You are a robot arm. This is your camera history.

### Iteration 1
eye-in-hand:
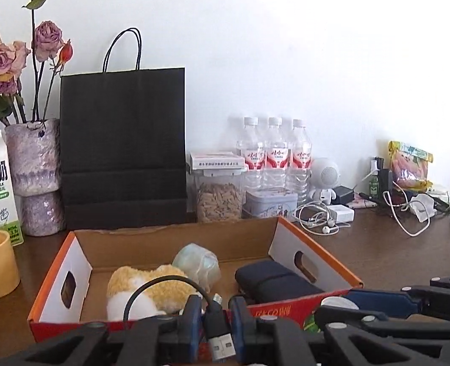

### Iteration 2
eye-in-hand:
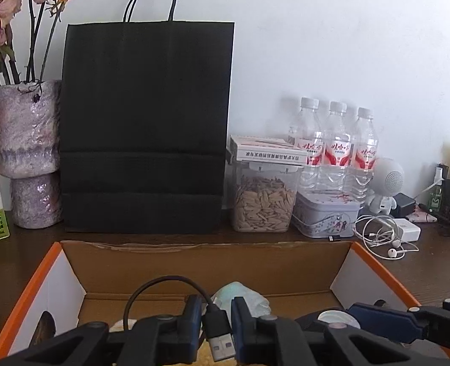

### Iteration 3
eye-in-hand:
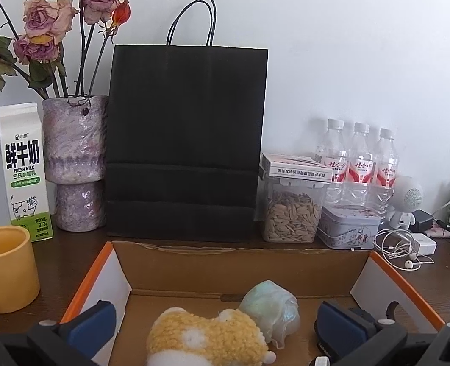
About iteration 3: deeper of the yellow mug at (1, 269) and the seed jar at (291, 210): The seed jar
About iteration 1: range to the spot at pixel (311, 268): 39.7 cm

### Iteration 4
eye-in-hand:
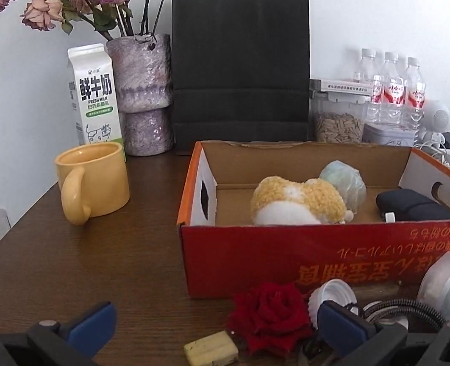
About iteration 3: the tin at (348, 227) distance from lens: 52.6 cm
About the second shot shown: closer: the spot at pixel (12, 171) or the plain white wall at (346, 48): The spot at pixel (12, 171)
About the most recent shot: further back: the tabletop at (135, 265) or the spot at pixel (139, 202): The spot at pixel (139, 202)
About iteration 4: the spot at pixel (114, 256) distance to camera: 30.5 cm
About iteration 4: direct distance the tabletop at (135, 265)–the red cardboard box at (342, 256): 19.0 cm
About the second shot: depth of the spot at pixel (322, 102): 57.3 cm
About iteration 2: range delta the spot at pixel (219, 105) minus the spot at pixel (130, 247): 14.5 cm
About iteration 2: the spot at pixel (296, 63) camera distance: 55.9 cm
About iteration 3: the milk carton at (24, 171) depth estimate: 43.2 cm
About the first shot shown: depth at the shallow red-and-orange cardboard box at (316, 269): 38.1 cm
